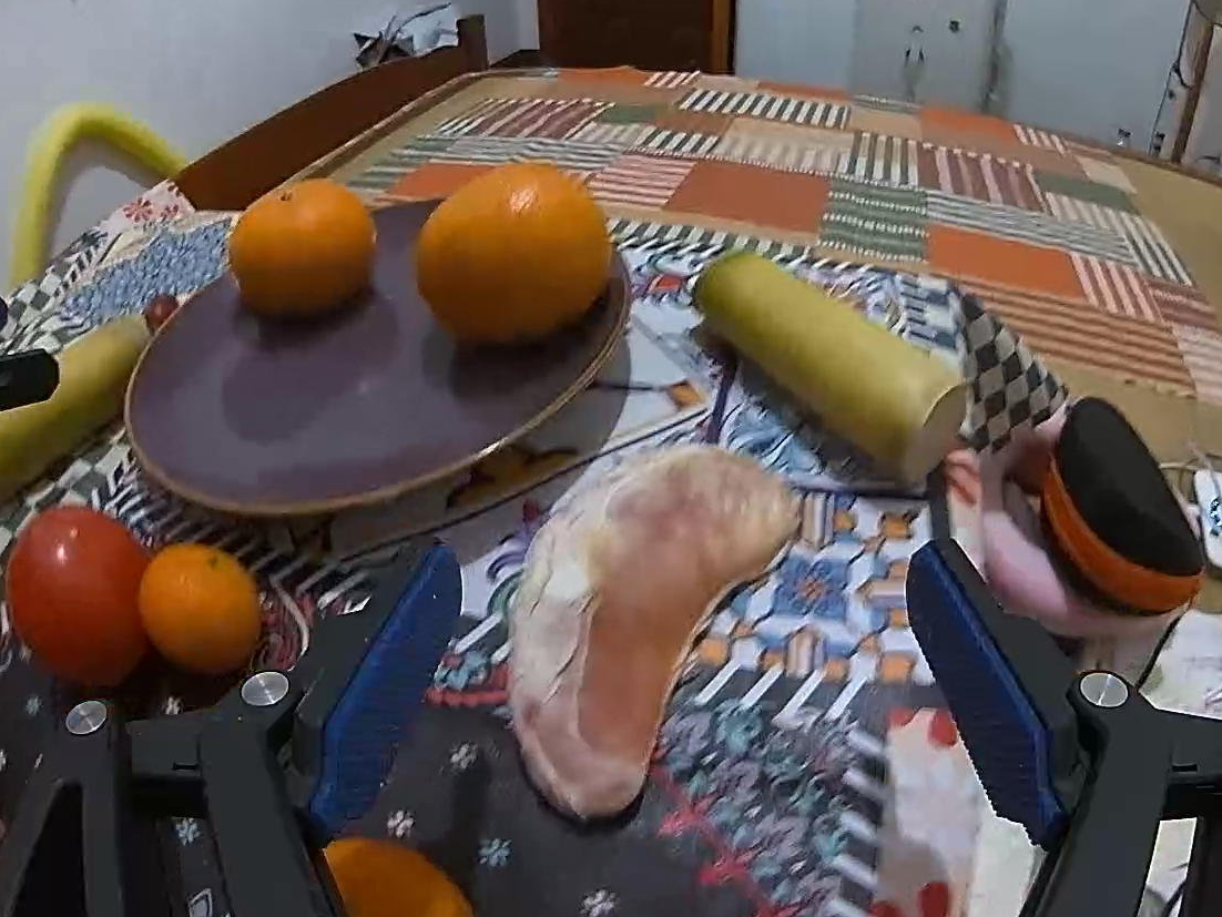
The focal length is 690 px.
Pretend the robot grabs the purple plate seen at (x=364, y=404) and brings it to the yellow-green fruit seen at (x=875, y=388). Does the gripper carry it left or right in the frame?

right

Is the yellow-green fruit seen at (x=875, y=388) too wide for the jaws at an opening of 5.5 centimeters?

no

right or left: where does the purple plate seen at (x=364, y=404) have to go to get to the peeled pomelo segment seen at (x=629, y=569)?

right

